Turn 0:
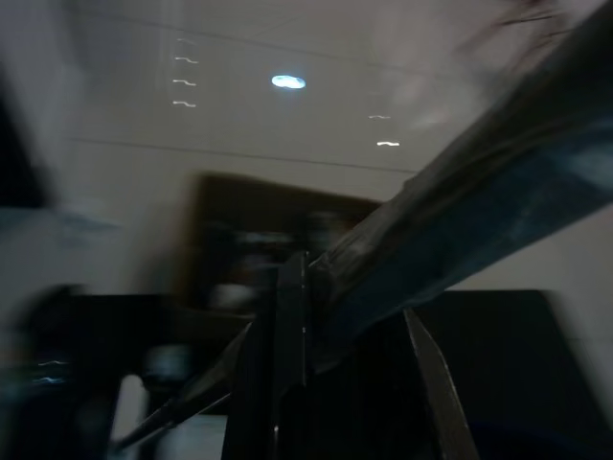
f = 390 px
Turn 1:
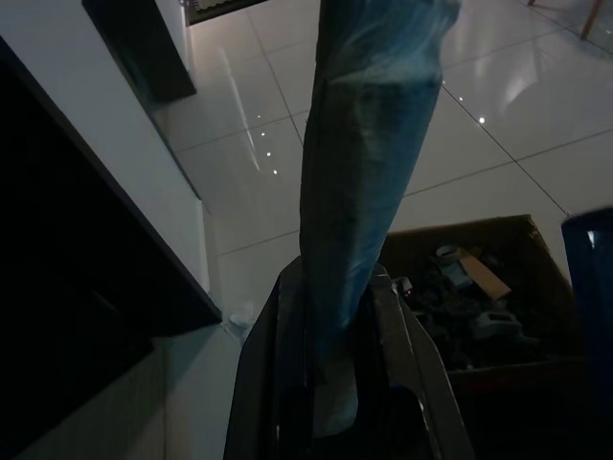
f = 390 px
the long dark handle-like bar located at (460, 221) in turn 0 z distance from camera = 67 millimetres.
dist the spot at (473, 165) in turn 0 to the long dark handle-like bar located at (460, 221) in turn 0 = 10 millimetres.
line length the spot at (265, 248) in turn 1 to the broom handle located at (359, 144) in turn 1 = 978 millimetres.
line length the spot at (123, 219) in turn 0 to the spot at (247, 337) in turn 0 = 822 millimetres.
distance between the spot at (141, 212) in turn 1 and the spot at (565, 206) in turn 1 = 942 millimetres.
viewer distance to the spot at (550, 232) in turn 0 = 64 millimetres.
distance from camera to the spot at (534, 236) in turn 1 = 722 millimetres.
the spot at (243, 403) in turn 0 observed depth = 65 millimetres.
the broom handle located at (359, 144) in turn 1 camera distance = 56 millimetres.
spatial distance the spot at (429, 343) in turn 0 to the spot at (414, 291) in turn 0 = 11 millimetres.
